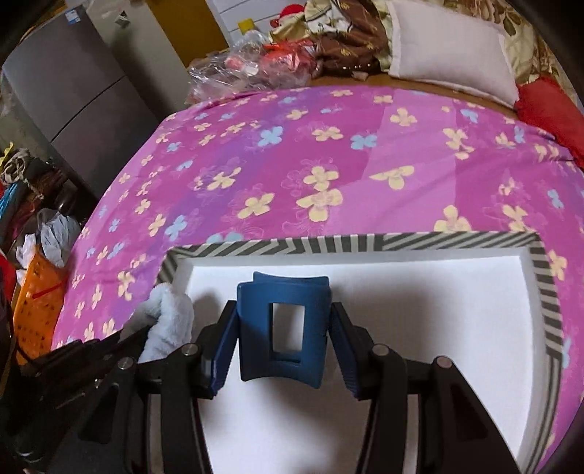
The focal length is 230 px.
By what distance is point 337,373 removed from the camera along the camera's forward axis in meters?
0.130

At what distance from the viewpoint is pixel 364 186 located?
0.621 ft

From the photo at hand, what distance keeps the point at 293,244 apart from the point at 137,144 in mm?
1262

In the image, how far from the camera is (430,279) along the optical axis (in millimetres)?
138

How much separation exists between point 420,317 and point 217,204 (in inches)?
9.59

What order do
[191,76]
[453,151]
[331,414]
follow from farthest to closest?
1. [191,76]
2. [453,151]
3. [331,414]

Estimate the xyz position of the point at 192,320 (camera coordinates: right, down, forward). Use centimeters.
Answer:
(-6.5, 5.1, 14.8)

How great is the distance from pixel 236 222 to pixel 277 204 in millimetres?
47

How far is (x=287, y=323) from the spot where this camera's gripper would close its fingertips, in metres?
0.032

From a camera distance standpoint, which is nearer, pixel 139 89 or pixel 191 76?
pixel 191 76

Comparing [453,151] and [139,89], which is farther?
[139,89]

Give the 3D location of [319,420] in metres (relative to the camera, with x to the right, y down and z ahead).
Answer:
(0.025, 0.114, 0.116)

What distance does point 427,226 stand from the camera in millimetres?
158

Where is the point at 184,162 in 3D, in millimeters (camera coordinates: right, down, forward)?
(-182, -163, 366)

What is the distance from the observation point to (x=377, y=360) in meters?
0.070

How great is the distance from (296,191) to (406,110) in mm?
233

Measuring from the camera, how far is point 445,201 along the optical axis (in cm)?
15.7

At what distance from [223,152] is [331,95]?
0.763ft

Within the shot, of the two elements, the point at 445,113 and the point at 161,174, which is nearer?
the point at 445,113

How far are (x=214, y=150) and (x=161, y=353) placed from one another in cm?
33.6

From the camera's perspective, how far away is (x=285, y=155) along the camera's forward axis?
0.893 ft

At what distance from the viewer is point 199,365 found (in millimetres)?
71

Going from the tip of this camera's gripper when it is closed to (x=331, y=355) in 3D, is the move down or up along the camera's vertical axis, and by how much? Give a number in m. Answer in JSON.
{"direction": "down", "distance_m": 0.036}

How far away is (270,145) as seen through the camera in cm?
29.9

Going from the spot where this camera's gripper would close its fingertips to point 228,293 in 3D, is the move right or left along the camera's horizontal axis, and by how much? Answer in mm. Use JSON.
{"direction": "left", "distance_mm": 47}

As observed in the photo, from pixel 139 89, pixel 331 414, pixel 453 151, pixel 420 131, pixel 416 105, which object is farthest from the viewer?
pixel 139 89

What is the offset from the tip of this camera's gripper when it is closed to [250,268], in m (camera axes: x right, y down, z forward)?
(-0.028, -0.021, 0.062)
